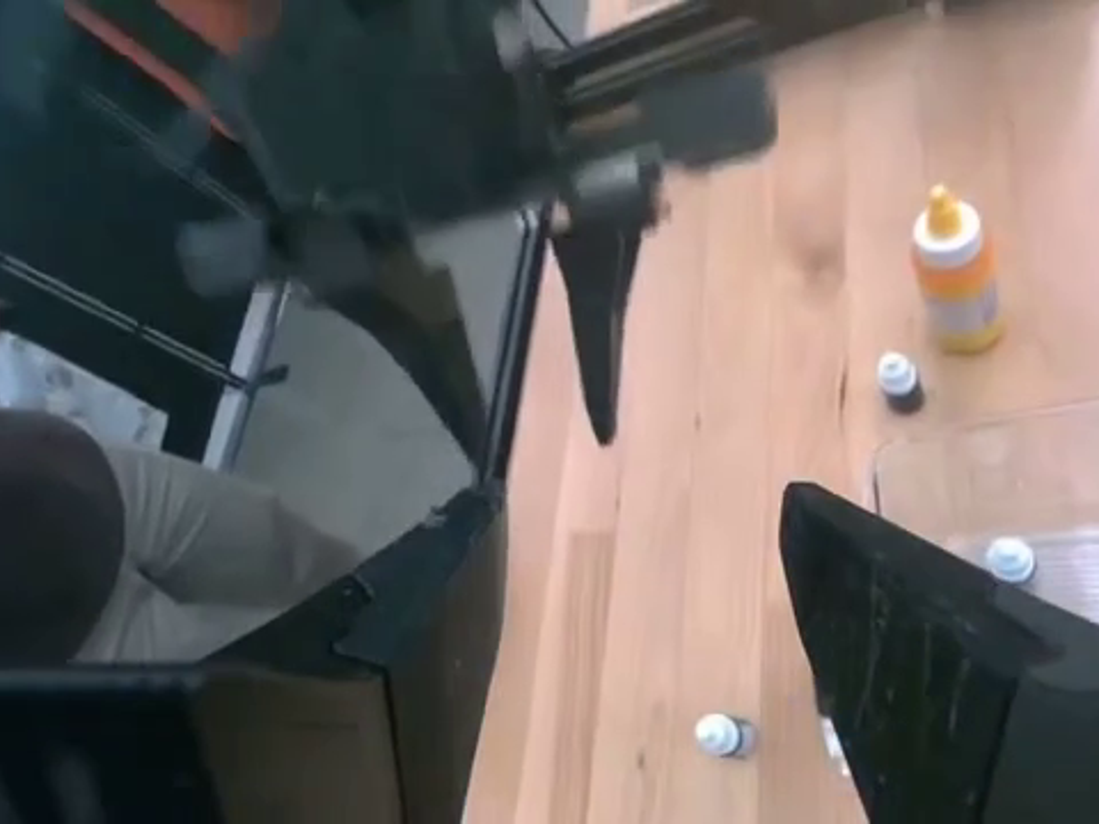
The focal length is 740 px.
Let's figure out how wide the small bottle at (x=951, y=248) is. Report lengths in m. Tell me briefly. Close to 0.033 metres.
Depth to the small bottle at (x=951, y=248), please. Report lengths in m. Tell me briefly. Close to 0.325 metres.
